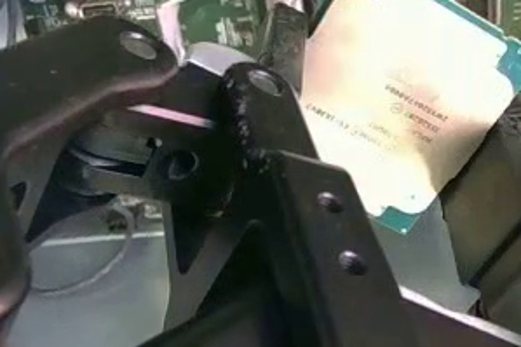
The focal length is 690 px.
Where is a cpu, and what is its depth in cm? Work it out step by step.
Position in the image: (413, 110)
Edge pixels: (308, 45), (478, 148)
Apparent size = sqrt((478 - 308)^2 + (148 - 45)^2) = 199 px
Physical size ≈ 4.2 cm
Distance = focal length * physical size / apparent size = 690 * 4.2 / 199 = 14.6 cm
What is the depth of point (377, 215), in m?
0.16
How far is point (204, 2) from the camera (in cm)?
27.1
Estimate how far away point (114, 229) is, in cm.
31.8
